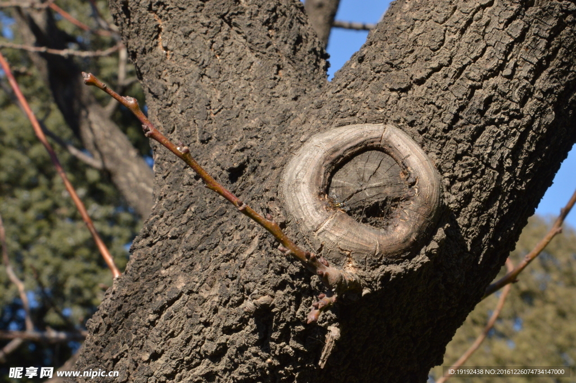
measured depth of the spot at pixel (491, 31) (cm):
32
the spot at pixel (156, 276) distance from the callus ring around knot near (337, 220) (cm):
12
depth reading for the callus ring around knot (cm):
29
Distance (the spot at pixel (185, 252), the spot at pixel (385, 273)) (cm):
12
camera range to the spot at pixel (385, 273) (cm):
29
